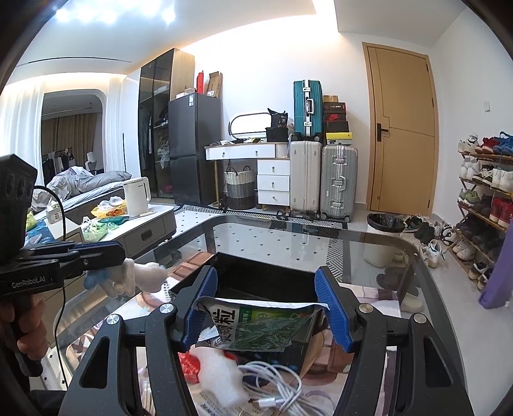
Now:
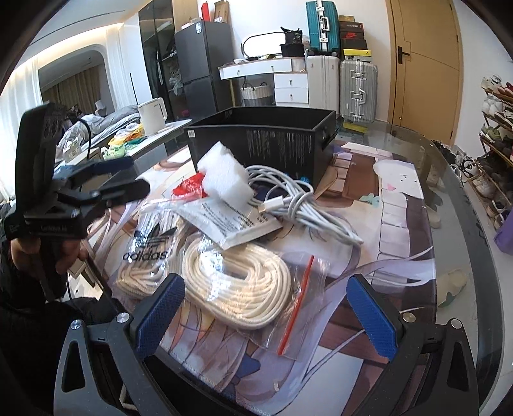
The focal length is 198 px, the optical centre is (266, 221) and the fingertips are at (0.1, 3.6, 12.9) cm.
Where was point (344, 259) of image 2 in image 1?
out of view
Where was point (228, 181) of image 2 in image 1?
[227, 395]
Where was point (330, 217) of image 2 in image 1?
[315, 411]
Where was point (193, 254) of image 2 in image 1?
out of view
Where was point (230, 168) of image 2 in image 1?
[227, 380]
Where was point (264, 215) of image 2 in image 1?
[259, 407]
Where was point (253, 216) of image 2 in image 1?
[248, 408]
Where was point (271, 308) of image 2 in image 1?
out of view
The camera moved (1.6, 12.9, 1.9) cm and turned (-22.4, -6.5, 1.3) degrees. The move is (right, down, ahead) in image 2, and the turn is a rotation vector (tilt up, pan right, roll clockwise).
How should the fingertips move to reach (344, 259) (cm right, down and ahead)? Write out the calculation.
Match in image 1: out of view, so can't triangulate
Depth by eye ≈ 14.9 cm
Right of the camera ≈ 6.4 cm
Down from the camera ≈ 3.1 cm
Offset = (right, down, depth) − fingertips = (6.4, 3.1, 14.9) − (0.1, 3.6, 12.9) = (6.3, -0.5, 2.0) cm
Is that point where the fingertips would close? no
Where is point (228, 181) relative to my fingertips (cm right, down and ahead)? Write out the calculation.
Match in image 1: (227, 395)
Lens distortion: too large to triangulate
Depth by eye ≈ 15.7 cm
Right of the camera ≈ -3.1 cm
Down from the camera ≈ -3.3 cm
Offset = (right, down, depth) − fingertips = (-3.1, -3.3, 15.7) − (0.1, 3.6, 12.9) = (-3.2, -6.9, 2.8) cm
Is that point where the fingertips would close? no
